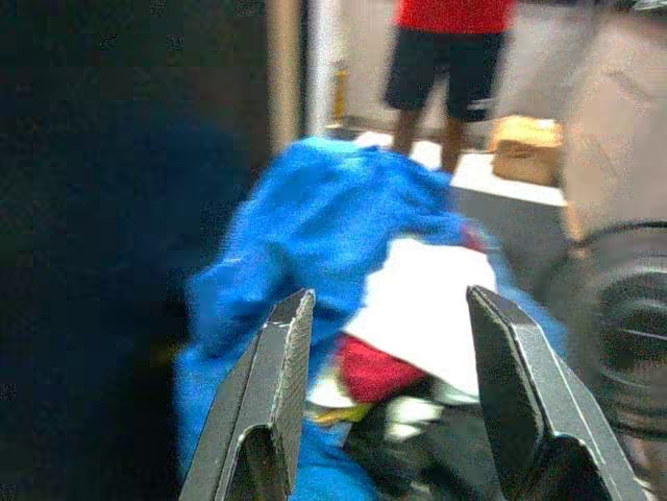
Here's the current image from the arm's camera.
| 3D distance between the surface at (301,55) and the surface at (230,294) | 91.3 cm |
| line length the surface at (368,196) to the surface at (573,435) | 30.4 cm |
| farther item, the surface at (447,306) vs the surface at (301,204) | The surface at (301,204) |
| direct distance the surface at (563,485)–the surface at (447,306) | 26.2 cm |
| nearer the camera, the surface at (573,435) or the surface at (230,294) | The surface at (573,435) |
